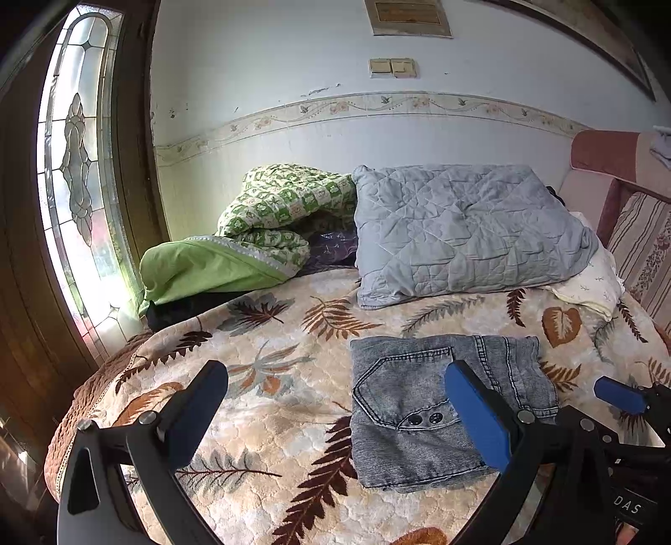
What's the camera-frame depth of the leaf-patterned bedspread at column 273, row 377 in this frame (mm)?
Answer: around 368 mm
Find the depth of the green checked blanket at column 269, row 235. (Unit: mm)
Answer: around 619 mm
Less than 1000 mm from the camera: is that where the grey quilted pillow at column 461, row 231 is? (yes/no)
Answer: yes
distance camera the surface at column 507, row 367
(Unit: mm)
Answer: around 266 mm
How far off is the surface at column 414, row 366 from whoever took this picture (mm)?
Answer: around 311 mm
